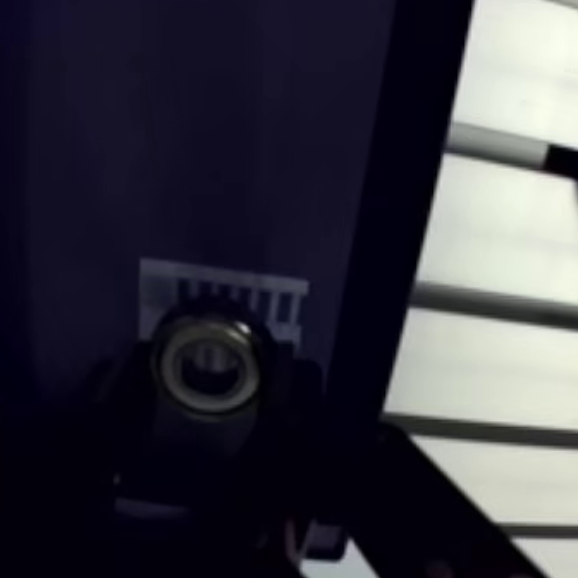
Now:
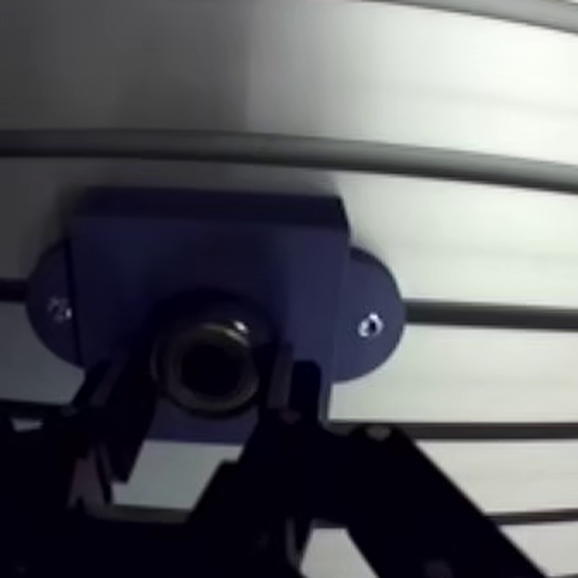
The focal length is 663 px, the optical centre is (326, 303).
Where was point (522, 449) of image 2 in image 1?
out of view
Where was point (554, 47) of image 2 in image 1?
out of view
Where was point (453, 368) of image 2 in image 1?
out of view
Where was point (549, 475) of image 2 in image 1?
out of view
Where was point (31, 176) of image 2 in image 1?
out of view
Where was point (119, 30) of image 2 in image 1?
out of view
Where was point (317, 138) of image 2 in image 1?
out of view
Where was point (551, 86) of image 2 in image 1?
out of view
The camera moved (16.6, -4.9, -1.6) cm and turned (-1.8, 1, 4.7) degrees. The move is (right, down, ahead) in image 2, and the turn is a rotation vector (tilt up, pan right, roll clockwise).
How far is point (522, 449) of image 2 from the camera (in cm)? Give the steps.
Same point in image 1: out of view, so can't triangulate
Depth by eye ~ 24.7 cm
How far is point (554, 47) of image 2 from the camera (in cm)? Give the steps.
Same point in image 1: out of view, so can't triangulate
Depth by eye ~ 17.4 cm
